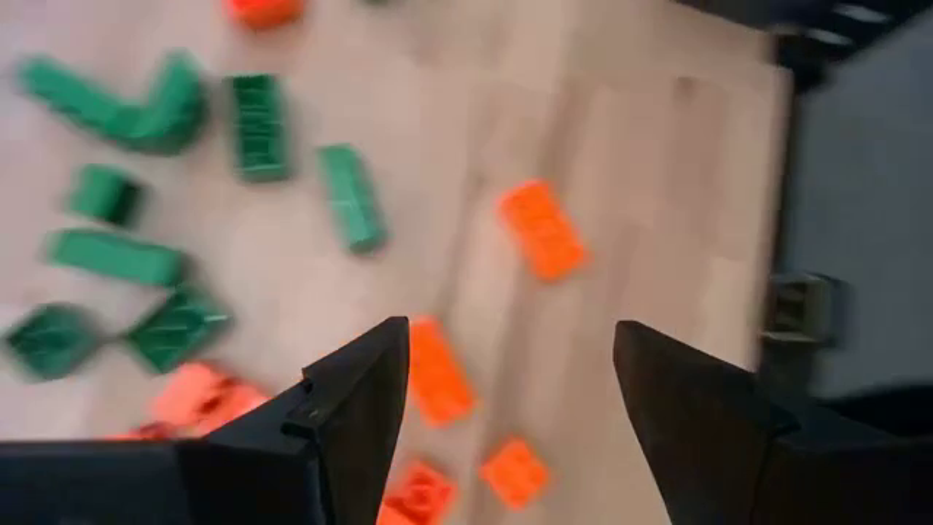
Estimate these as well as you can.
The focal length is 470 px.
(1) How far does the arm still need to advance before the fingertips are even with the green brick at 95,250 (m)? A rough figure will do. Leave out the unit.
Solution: 0.15
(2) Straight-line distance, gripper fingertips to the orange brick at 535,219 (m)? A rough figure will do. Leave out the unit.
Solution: 0.22
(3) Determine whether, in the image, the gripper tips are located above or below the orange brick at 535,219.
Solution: below
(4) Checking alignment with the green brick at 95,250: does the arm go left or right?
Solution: left
